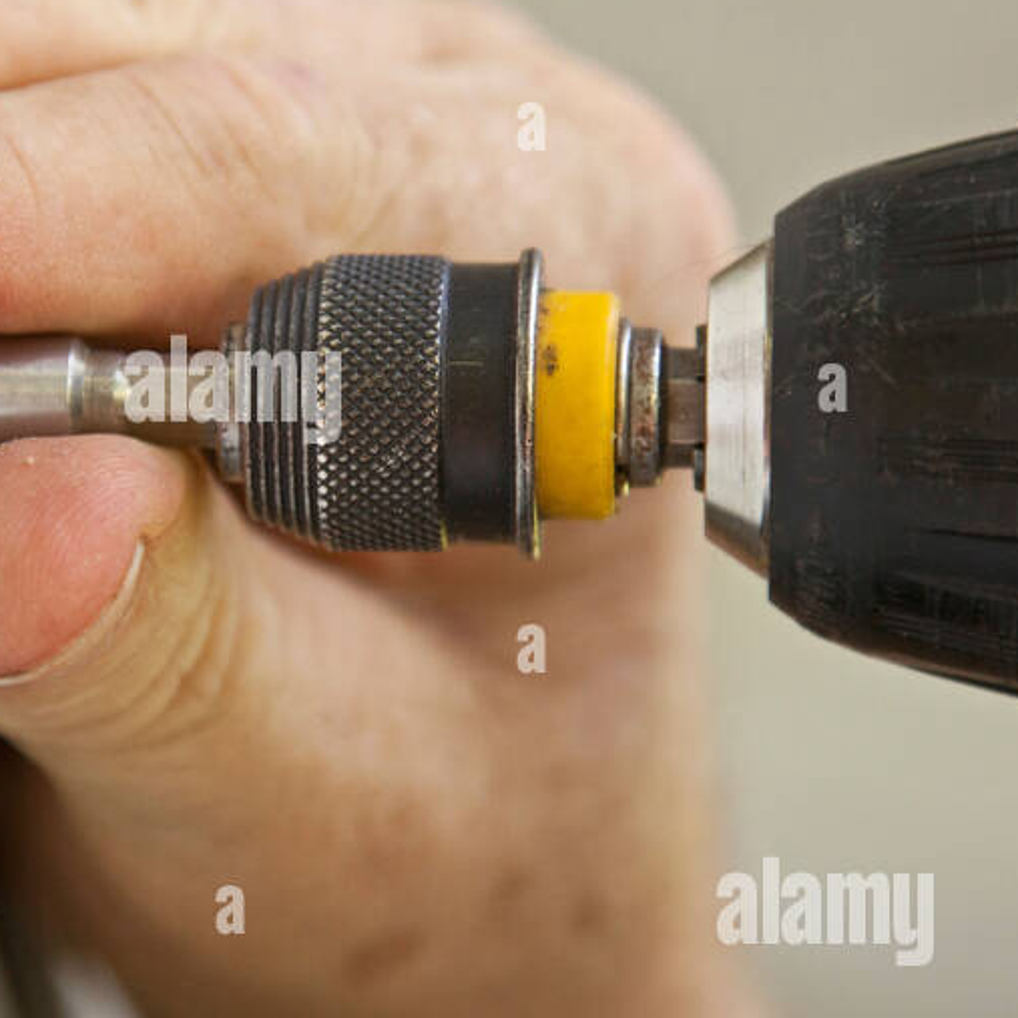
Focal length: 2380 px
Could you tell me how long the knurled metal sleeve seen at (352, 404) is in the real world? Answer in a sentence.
I make the knurled metal sleeve seen at (352, 404) about 19 mm.
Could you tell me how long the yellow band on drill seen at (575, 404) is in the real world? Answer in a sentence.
I make the yellow band on drill seen at (575, 404) about 15 mm.
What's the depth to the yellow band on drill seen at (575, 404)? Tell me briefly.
155 mm from the camera.
